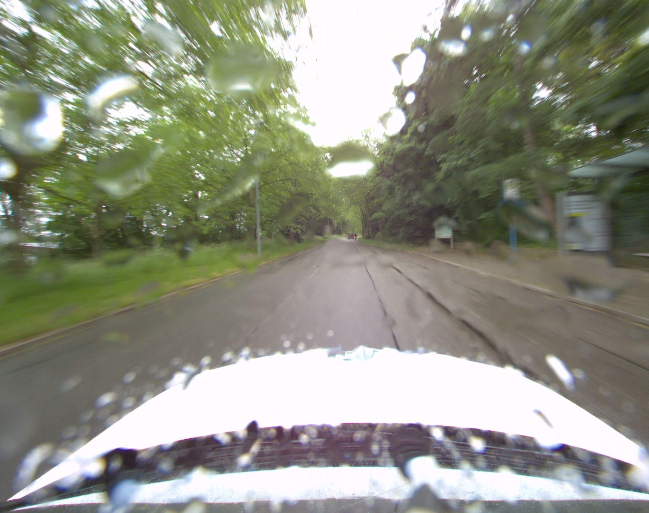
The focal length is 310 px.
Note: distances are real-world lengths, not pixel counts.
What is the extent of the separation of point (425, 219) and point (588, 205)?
14.3 meters

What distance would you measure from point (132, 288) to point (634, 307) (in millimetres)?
11534

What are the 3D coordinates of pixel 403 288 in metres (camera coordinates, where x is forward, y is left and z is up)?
(8.73, -2.27, -0.87)

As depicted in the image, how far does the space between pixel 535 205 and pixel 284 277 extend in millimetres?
10697

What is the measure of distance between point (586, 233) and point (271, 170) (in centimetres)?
2220

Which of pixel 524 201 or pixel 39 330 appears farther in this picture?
pixel 524 201

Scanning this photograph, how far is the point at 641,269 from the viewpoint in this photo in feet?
26.4

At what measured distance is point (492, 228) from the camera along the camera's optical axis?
15.2m

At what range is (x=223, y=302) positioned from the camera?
7.73 m

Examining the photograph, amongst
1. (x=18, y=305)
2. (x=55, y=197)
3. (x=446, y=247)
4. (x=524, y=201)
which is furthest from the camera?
(x=446, y=247)

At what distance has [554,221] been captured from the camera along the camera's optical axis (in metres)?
11.1

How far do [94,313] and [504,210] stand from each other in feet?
49.9

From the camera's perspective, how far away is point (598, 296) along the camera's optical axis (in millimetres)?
5922

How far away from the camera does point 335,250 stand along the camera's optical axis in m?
28.6

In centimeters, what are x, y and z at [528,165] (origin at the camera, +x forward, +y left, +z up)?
(1044, -734, 322)

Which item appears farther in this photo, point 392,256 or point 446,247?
point 446,247

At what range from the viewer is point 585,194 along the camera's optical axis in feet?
29.3

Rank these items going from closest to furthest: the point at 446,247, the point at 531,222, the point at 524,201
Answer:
1. the point at 524,201
2. the point at 531,222
3. the point at 446,247

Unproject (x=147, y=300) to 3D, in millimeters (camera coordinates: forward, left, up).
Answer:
(8374, 4422, -1052)

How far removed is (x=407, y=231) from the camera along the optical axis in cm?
2675

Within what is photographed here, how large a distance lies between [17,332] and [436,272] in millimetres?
10959

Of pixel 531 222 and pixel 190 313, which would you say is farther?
pixel 531 222

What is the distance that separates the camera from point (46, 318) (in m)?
6.20
